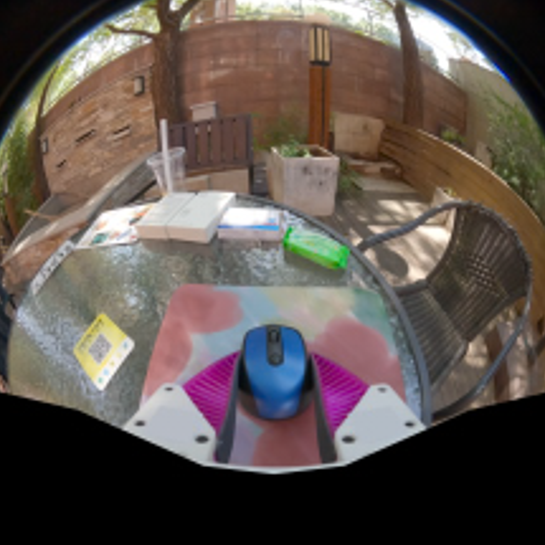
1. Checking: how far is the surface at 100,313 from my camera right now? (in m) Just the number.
0.232
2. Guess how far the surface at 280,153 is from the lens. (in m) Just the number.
1.535
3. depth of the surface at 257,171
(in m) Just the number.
0.837
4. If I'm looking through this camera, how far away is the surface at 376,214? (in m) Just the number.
1.816
